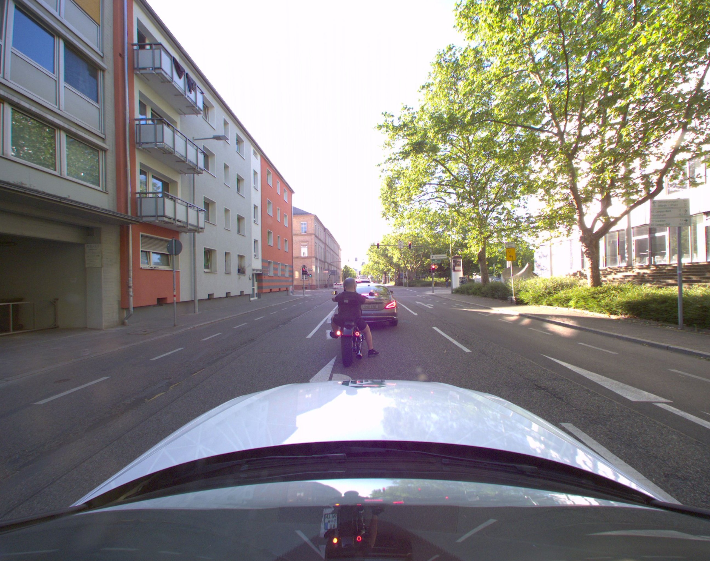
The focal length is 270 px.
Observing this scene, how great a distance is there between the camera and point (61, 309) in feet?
29.7

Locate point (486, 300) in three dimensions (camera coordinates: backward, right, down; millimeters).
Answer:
(-17840, 8478, 1421)

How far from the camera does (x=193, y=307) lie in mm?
13519

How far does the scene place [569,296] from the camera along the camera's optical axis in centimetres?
1140

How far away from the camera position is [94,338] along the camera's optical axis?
765 cm

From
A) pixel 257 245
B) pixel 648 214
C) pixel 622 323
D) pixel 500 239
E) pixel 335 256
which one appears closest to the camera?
pixel 648 214

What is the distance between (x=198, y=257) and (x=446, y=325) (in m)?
12.5

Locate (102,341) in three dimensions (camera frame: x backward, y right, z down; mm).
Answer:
(-7433, -7203, 1717)

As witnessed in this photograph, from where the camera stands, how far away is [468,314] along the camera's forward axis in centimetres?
1183

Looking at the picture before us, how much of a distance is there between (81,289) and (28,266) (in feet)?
6.58

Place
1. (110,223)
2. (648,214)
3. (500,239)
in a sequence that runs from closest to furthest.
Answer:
1. (648,214)
2. (110,223)
3. (500,239)

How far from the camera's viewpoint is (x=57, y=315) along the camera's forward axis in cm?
899

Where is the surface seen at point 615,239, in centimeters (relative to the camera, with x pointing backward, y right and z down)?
(-2643, 2539, -383)

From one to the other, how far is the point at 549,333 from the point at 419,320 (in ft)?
13.0

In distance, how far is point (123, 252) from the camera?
31.2ft

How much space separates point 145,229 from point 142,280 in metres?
1.98

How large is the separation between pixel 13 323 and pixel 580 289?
68.5 ft

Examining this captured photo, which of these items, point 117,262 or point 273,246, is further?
point 273,246

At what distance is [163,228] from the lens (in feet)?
37.2

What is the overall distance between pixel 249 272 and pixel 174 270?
308 inches

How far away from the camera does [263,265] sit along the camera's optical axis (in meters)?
22.4

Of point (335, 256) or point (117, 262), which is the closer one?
point (117, 262)

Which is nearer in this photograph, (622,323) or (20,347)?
(20,347)
